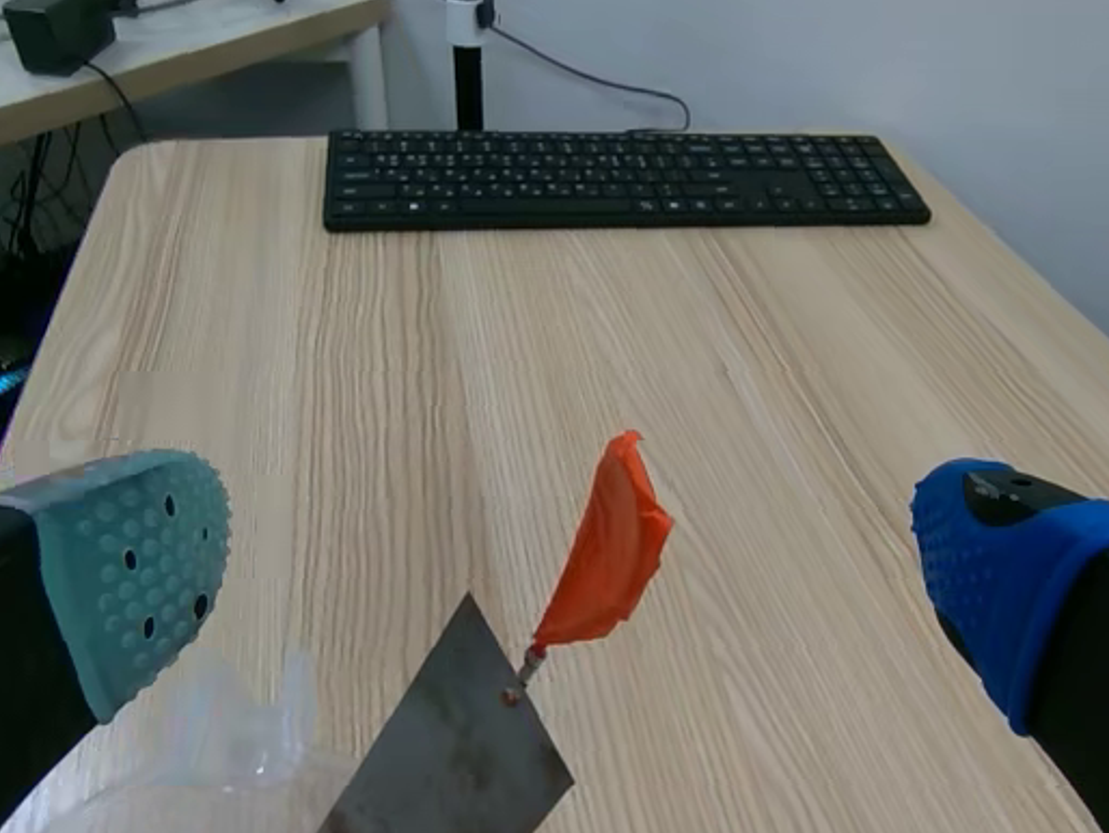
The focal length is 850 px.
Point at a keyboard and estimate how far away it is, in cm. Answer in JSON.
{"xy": [626, 180], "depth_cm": 57.9}
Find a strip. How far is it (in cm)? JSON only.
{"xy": [411, 821], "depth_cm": 17.4}
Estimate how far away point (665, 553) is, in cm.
35.8
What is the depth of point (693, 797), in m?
0.281
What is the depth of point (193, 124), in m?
0.898
